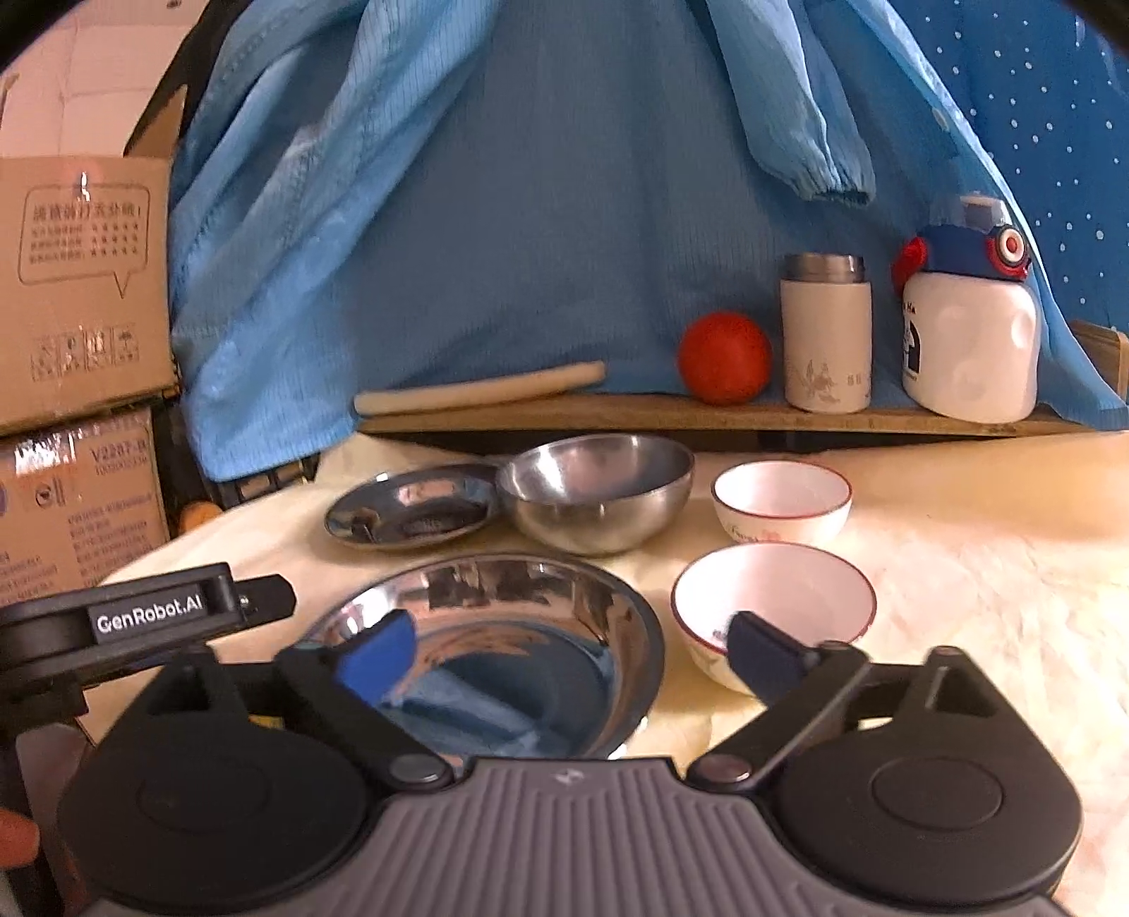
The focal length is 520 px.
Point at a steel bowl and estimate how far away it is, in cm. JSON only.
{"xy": [558, 485], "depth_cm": 36.2}
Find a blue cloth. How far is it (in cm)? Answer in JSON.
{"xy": [413, 192], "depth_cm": 41.1}
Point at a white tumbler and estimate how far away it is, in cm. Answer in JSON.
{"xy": [825, 291], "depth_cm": 29.8}
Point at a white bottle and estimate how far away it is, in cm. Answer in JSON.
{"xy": [970, 348], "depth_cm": 25.9}
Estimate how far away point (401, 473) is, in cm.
44.1
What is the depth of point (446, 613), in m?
0.259
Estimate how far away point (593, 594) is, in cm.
24.3
